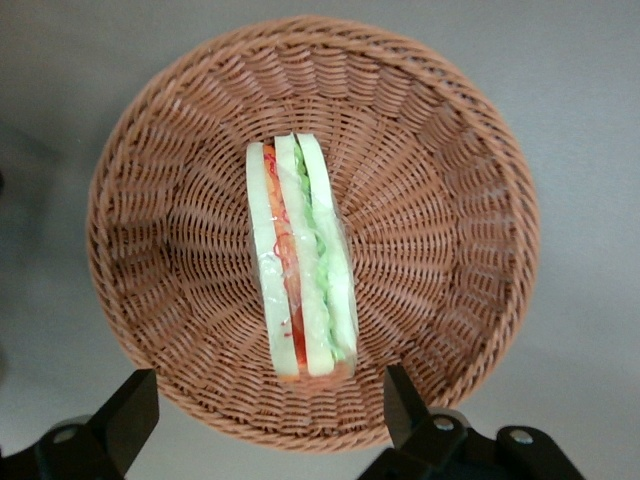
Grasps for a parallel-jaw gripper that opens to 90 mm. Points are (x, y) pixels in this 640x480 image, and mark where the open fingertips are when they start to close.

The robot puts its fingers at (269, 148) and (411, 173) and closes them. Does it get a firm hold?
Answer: No

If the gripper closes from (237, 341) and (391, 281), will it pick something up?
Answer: Yes

